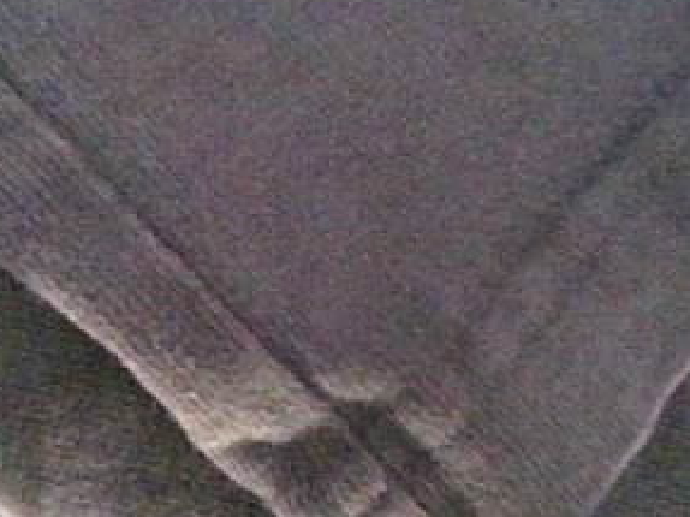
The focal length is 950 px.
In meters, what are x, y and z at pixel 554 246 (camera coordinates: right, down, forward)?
(0.026, -0.002, 0.119)

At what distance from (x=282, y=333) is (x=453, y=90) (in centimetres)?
3.6

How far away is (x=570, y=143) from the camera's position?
0.120 meters

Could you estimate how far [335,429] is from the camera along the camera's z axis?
0.107 metres

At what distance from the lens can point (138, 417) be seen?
10.7cm

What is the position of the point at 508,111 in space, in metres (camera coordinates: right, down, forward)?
(0.020, -0.018, 0.118)

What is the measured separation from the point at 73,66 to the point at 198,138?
16 millimetres

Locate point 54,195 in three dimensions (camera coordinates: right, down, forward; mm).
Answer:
(-31, -7, 99)

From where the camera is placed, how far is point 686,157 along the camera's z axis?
0.123 meters

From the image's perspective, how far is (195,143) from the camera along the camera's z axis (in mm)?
107

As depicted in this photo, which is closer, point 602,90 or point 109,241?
point 109,241

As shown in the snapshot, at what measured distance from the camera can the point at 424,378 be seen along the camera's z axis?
11.1cm

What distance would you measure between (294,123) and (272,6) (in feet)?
0.046

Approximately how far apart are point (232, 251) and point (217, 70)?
0.021m

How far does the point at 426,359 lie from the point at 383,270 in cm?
1.2

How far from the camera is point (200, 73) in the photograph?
10.7 centimetres

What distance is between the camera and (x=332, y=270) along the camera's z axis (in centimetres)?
11.1

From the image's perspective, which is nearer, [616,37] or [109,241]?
[109,241]

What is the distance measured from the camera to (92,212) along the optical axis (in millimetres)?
101

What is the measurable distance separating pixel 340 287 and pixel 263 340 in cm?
1.2
